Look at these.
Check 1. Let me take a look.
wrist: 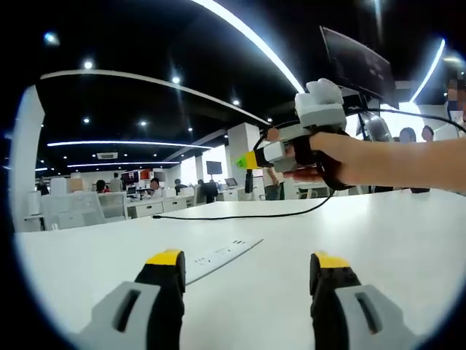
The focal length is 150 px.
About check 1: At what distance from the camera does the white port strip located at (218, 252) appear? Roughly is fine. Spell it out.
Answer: Nine inches
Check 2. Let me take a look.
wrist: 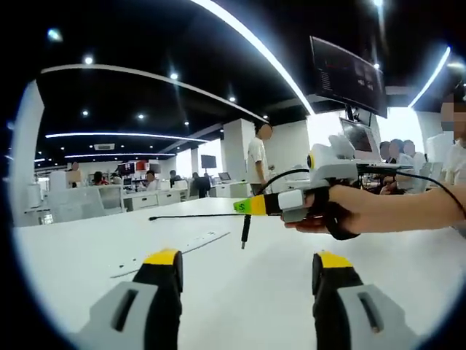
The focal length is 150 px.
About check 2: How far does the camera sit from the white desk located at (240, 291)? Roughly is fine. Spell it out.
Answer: Six inches
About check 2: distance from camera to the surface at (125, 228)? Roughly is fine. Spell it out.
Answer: Fifteen inches
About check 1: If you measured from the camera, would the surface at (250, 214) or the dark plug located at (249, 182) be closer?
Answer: The dark plug located at (249, 182)
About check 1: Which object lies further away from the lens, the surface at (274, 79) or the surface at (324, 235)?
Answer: The surface at (274, 79)
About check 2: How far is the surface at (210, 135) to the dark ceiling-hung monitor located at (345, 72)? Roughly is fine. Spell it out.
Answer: Two hundred thirty-six inches
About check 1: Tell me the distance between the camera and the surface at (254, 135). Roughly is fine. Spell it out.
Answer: One hundred eighty-two inches
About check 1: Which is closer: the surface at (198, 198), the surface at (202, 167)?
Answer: The surface at (198, 198)
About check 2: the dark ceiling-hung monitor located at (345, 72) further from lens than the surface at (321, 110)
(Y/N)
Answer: N
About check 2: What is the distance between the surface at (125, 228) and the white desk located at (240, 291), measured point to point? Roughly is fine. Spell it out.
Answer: Eighteen inches
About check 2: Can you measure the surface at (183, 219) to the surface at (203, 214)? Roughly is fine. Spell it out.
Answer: Three inches
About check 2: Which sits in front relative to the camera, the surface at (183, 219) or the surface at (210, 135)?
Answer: The surface at (183, 219)
